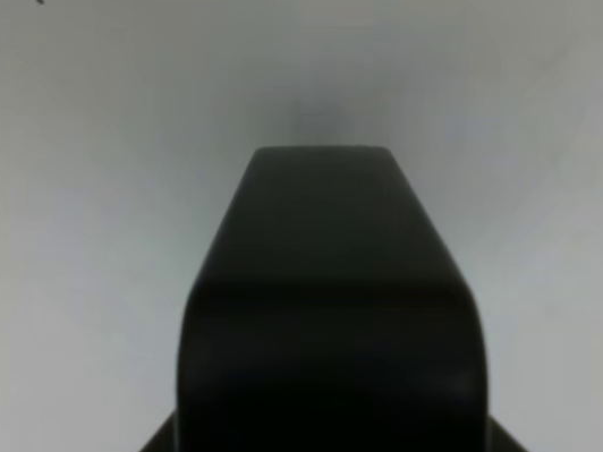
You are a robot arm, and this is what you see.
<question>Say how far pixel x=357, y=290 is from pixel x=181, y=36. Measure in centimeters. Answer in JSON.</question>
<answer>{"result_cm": 10.8}</answer>
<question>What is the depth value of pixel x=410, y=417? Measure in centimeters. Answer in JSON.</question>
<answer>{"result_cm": 7.6}</answer>
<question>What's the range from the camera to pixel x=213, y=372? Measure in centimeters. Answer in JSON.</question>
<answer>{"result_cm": 7.6}</answer>
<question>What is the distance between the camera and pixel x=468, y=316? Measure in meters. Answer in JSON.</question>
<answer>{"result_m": 0.078}</answer>
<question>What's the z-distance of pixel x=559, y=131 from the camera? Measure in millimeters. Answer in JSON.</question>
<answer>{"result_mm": 175}</answer>
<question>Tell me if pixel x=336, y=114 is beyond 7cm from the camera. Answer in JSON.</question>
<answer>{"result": true}</answer>
